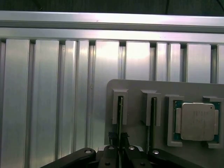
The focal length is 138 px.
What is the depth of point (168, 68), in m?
0.179
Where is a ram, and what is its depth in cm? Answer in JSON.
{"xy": [119, 112], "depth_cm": 14.8}
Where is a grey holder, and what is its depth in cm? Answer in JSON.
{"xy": [136, 86], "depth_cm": 17.1}
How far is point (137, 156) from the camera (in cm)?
9.5
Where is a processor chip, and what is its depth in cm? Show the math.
Pixel: (198, 120)
Edges: (174, 120), (218, 122)
Apparent span = sqrt((218 - 174)^2 + (122 - 120)^2) = 44 px
True span: about 5.0 cm
Distance = focal length * true span / apparent span = 138 * 5.0 / 44 = 15.7 cm
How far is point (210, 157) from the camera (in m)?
0.167
